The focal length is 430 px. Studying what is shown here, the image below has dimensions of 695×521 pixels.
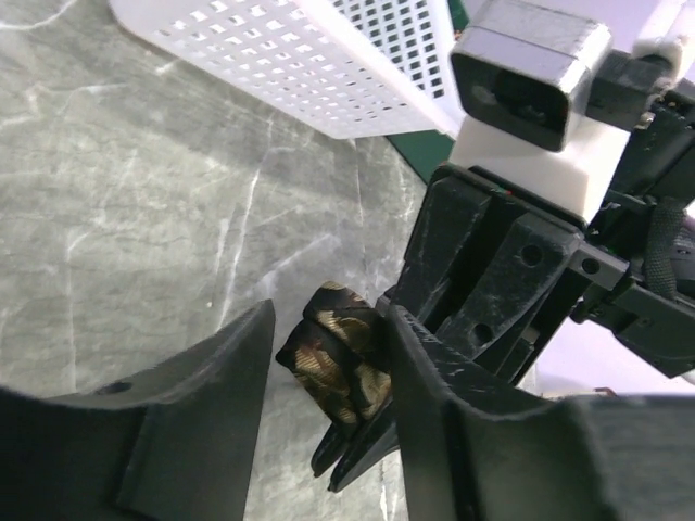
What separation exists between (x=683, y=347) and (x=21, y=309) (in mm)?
295

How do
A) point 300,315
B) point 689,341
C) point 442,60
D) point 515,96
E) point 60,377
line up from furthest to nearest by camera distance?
point 442,60 > point 300,315 > point 689,341 > point 60,377 > point 515,96

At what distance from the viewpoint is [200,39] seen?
0.679 feet

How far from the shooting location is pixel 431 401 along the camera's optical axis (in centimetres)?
7.2

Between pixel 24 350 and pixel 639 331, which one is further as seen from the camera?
pixel 639 331

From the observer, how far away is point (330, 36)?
180 millimetres

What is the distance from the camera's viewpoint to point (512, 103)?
14.0cm

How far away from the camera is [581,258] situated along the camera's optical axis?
15.2 centimetres

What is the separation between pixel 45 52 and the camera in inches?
7.06

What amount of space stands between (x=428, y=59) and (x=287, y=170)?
150mm

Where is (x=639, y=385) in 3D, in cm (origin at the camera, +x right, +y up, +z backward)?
(52.2, -21.9, -74.9)

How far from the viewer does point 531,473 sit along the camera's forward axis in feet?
0.13

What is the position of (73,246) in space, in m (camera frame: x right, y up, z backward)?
(-0.111, 0.007, -0.171)

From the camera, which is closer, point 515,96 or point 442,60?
point 515,96

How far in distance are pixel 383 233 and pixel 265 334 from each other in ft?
0.92

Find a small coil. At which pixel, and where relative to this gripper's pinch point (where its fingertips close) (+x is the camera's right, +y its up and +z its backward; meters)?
(337,364), offset (0.003, -0.017, 0.001)

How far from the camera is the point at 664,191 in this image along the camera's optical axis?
0.661 feet

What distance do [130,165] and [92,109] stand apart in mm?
28
